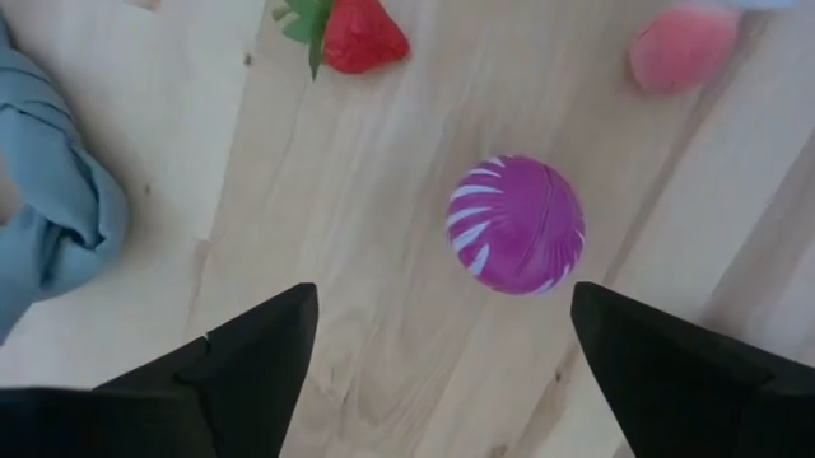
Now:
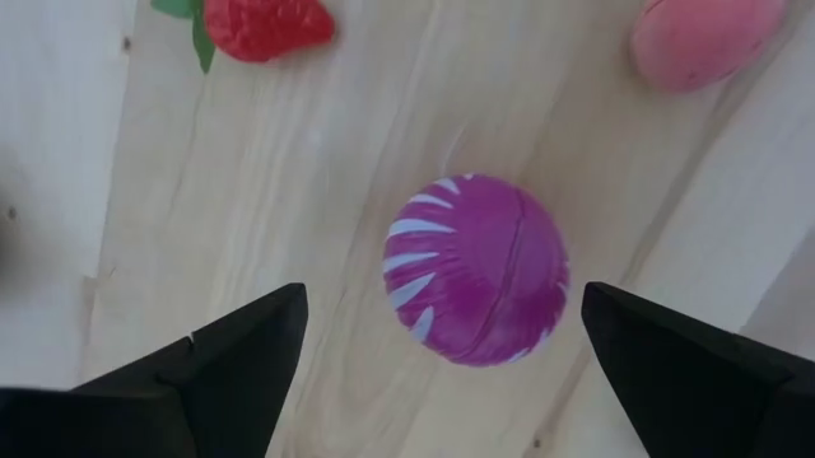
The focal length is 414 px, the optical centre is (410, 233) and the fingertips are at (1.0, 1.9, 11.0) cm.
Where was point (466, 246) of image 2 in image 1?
[511, 204]
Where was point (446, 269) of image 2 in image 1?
[496, 220]
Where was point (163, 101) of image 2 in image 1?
[274, 103]
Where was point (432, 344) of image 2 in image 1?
[483, 277]
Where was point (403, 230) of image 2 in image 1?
[464, 193]
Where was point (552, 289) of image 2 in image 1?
[572, 235]
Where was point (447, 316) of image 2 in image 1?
[497, 253]
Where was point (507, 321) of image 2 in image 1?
[540, 257]
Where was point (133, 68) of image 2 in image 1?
[251, 78]
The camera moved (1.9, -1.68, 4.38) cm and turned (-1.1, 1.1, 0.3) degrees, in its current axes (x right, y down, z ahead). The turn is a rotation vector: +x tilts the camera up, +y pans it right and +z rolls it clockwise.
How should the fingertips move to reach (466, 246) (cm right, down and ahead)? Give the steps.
In image 1: (511, 204)
Lens distortion: small
Corrected for the turn = (511, 204) rotated by (1.1, -1.1, -0.3) degrees = (503, 196)
Shift in y = 196 − 246 = -50 px
Pixels from centre = 196 − 233 = -37 px
Depth = (focal length × move down − pixels from centre × move ahead) / shift = (414 × (-1.68) − (-37) × 4.38) / (-50) = (-695.52 − (-162.06)) / (-50) = -533.46 / (-50) = 10.7 cm
Right of the camera = (x − centre x) × depth / focal length = (466 − 410) × 10.7 / 414 = 1.4 cm
Down from the camera = (y − centre y) × depth / focal length = (246 − 233) × 10.7 / 414 = 0.3 cm
Offset = (right, down, depth) − fingertips = (1.4, 0.3, 10.7) − (1.0, 1.9, 11.0) = (0.4, -1.6, -0.3) cm
Between the fingers? maybe
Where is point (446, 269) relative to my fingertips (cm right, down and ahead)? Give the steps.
In image 1: (496, 220)
Lens distortion: small
Corrected for the turn = (496, 220) rotated by (1.1, -1.1, -0.3) degrees = (488, 212)
Shift in y = 212 − 269 = -57 px
Pixels from centre = 212 − 233 = -21 px
Depth = (focal length × move down − pixels from centre × move ahead) / shift = (414 × (-1.68) − (-21) × 4.38) / (-57) = (-695.52 − (-91.98)) / (-57) = -603.54 / (-57) = 10.6 cm
Right of the camera = (x − centre x) × depth / focal length = (446 − 410) × 10.6 / 414 = 0.9 cm
Down from the camera = (y − centre y) × depth / focal length = (269 − 233) × 10.6 / 414 = 0.9 cm
Offset = (right, down, depth) − fingertips = (0.9, 0.9, 10.6) − (1.0, 1.9, 11.0) = (-0.1, -1.0, -0.4) cm
Between the fingers? maybe
